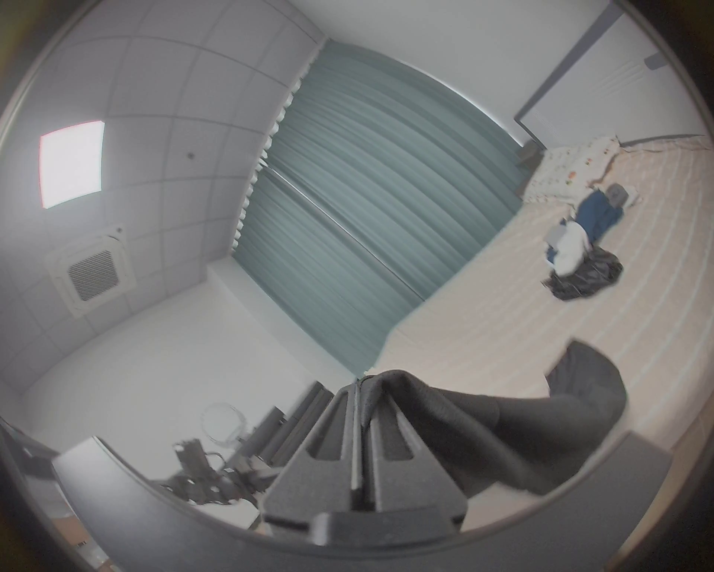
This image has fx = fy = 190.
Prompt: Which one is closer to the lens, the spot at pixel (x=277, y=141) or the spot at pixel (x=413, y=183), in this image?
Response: The spot at pixel (x=413, y=183) sits closer.

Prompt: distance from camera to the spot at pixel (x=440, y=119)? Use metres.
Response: Close to 1.3 m.

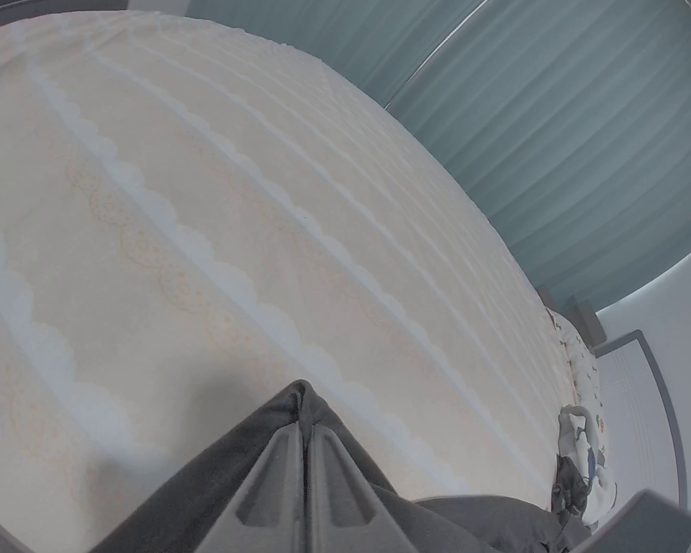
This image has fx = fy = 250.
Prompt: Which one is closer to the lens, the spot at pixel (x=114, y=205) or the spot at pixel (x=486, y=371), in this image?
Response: The spot at pixel (x=114, y=205) sits closer.

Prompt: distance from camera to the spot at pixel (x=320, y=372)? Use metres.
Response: Close to 0.1 m.

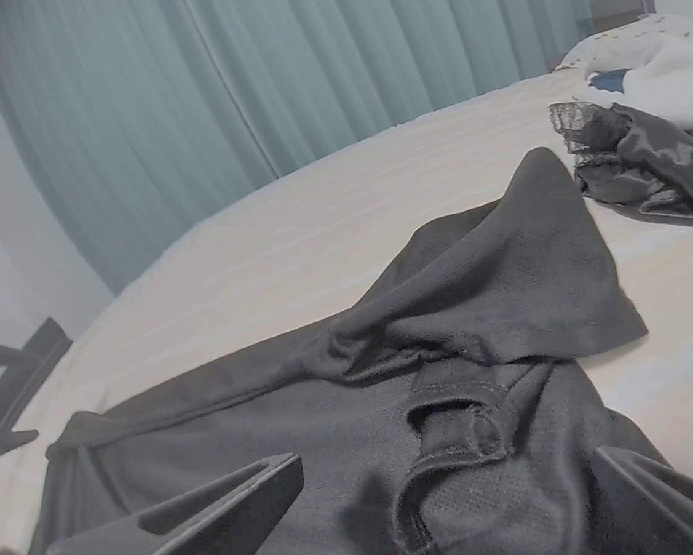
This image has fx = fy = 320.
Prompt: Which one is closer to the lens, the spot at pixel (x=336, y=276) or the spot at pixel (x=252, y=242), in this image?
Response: The spot at pixel (x=336, y=276) sits closer.

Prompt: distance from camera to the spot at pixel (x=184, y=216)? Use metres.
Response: Close to 1.8 m.

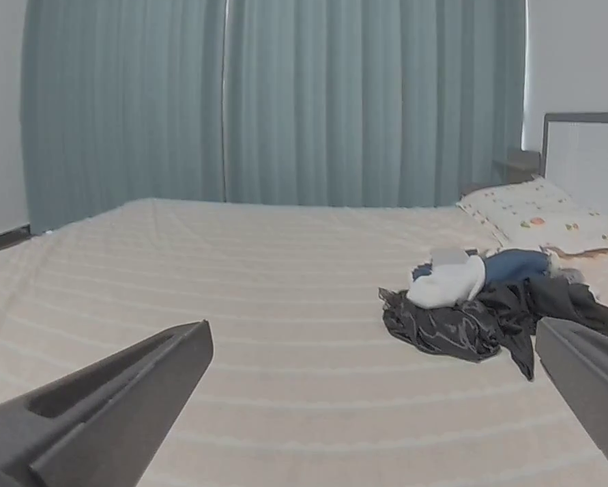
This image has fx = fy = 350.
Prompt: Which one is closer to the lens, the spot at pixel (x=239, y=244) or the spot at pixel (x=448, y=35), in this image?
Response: The spot at pixel (x=239, y=244) sits closer.

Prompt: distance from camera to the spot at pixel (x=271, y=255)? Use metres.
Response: Close to 1.1 m.

